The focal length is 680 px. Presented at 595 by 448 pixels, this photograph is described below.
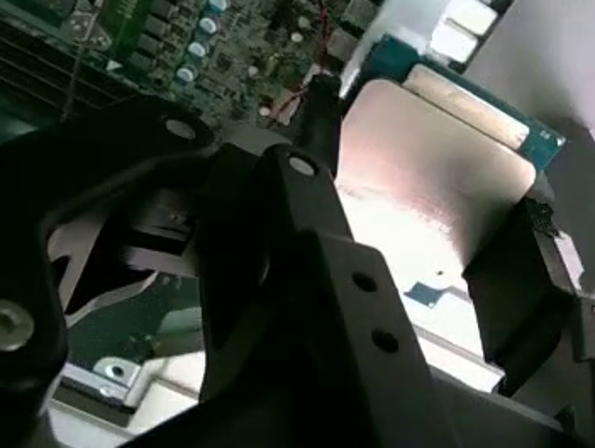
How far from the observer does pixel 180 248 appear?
110 mm

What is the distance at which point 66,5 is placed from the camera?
34.1cm

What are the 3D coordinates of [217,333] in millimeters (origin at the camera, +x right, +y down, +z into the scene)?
(-12, 17, 104)

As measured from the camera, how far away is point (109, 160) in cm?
9.6

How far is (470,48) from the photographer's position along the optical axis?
34.4cm

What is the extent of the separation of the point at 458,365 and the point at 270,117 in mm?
211

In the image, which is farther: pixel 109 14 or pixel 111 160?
pixel 109 14

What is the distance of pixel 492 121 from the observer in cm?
13.5

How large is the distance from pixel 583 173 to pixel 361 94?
217 mm

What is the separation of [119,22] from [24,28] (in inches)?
1.92

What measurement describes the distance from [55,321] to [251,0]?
285 millimetres

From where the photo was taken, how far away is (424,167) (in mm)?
139

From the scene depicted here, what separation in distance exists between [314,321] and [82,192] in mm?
34

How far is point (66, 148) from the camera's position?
0.094 metres

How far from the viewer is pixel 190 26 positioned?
0.339 meters

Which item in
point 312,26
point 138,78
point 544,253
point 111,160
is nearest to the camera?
point 111,160

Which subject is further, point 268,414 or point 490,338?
point 490,338

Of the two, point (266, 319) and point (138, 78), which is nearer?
point (266, 319)

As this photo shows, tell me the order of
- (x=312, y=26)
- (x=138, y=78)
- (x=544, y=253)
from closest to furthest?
(x=544, y=253) → (x=312, y=26) → (x=138, y=78)

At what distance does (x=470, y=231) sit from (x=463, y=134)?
0.088 feet

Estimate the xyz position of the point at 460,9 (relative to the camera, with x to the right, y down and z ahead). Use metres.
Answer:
(0.083, -0.109, 0.336)

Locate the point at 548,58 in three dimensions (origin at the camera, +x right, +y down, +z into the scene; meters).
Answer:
(0.130, -0.086, 0.336)

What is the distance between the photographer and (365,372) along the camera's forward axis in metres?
0.071
